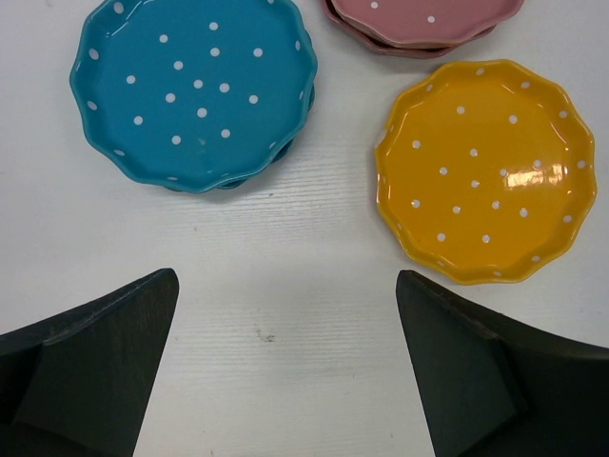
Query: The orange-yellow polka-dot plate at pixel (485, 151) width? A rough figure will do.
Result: about 18 centimetres
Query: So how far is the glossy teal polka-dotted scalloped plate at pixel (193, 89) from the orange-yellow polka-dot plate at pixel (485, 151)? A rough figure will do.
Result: about 26 centimetres
